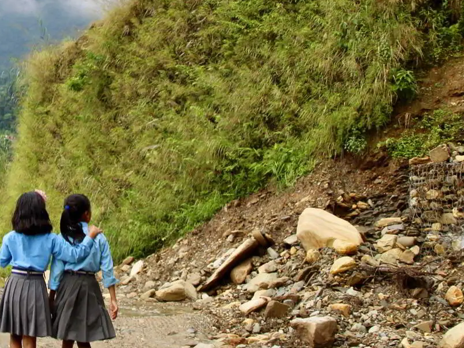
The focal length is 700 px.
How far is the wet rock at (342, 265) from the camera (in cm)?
734.8
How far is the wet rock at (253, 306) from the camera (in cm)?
729.3
